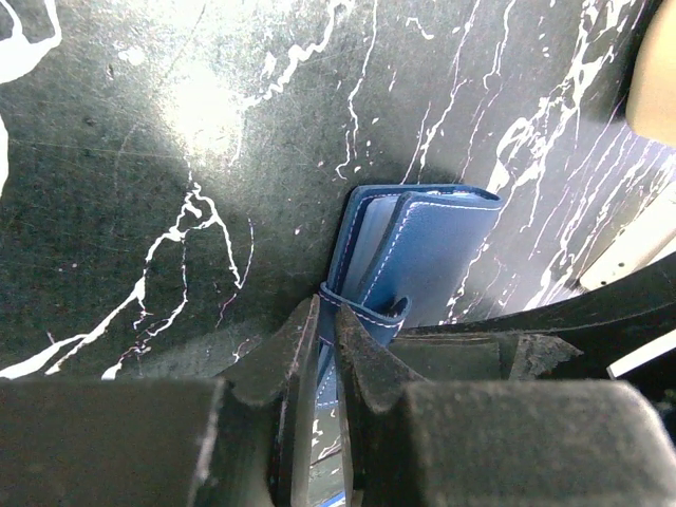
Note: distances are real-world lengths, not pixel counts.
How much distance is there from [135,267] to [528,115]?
0.175 m

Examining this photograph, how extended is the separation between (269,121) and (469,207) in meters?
0.078

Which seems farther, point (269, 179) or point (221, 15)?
point (269, 179)

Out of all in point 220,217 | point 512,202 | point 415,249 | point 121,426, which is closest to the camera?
point 121,426

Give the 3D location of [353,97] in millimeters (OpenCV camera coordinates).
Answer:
(7, -48, 124)

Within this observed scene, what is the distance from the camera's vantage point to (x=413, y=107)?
0.463 ft

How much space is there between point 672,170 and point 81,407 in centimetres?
49.8

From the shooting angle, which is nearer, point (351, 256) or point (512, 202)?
point (351, 256)

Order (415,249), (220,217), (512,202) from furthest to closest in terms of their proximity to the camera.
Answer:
(512,202)
(415,249)
(220,217)

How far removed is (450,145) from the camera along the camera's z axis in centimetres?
16.4

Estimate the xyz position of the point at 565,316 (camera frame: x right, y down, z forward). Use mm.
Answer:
(89, 23, 155)

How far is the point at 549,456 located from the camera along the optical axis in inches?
1.19

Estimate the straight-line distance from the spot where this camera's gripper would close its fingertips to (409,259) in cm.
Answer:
3.5

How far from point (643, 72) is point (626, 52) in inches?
0.57

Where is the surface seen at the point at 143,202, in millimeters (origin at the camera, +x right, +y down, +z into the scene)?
(-47, -14, 103)

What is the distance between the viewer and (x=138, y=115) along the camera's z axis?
0.092m

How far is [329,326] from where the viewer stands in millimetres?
153

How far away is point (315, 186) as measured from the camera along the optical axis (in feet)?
0.439

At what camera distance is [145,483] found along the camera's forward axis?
0.029 m

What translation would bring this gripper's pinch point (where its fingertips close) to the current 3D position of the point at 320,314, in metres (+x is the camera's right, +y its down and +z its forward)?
(-0.002, 0.002, 0.003)

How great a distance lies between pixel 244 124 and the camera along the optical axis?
0.355 ft

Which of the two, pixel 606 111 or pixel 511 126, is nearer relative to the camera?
pixel 511 126

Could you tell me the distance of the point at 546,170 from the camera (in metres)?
0.227

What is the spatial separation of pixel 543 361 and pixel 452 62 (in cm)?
11.6

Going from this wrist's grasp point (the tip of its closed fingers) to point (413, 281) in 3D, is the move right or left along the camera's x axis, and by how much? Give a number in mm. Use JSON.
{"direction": "right", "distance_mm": 33}

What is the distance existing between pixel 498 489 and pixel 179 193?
0.099 meters

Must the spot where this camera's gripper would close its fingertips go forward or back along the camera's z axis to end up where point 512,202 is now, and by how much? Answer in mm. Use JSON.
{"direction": "forward", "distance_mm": 74}
